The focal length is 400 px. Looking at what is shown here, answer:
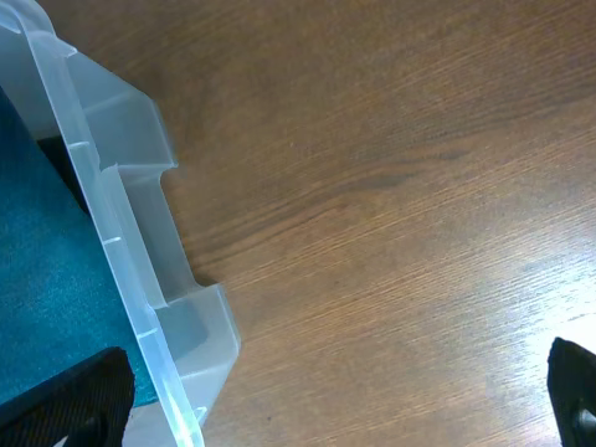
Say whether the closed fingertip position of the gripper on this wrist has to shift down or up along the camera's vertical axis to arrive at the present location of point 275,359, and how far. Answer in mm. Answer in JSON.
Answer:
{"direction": "down", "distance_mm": 80}

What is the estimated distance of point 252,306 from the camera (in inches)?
13.44

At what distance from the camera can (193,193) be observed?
342 mm

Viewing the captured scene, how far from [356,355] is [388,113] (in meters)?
0.197

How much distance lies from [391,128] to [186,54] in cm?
17.8

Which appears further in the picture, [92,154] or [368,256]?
[368,256]

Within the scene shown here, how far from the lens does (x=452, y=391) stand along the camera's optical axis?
1.045 feet

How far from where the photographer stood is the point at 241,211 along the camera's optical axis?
33.6 centimetres

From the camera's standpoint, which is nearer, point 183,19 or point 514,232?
point 514,232

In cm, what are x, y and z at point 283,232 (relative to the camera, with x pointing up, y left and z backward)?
(-0.8, 1.1, -33.2)

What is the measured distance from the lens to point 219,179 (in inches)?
13.28

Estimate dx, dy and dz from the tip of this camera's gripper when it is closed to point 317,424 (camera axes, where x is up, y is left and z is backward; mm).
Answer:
(-136, -11, -246)

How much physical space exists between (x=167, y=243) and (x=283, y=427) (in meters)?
0.185

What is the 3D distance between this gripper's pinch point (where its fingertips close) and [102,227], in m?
0.159

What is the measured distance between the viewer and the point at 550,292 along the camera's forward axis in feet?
0.983

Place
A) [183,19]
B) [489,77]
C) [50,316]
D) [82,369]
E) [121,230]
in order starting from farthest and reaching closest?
[183,19] → [489,77] → [50,316] → [121,230] → [82,369]

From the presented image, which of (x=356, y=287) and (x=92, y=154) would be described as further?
(x=356, y=287)

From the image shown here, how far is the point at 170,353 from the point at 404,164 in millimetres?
211

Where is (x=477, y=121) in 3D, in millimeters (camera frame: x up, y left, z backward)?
(78, -138, -299)

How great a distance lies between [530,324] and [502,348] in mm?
29

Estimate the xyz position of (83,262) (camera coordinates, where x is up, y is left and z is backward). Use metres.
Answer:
(-0.025, 0.135, -0.263)

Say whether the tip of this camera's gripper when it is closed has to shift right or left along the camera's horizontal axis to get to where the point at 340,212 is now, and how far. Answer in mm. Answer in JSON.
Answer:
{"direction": "right", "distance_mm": 29}

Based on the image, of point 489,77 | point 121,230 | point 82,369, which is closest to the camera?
point 82,369

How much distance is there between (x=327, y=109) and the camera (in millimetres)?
318

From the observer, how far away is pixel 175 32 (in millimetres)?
334

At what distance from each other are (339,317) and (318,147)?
0.456 feet

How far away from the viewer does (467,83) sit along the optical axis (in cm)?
29.8
